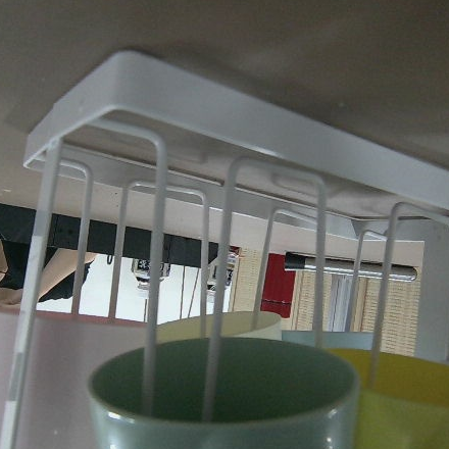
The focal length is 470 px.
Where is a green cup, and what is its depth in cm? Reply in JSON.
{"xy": [285, 407], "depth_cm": 15.4}
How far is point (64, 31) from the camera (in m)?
0.109
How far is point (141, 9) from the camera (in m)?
0.095
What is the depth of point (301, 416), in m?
0.103
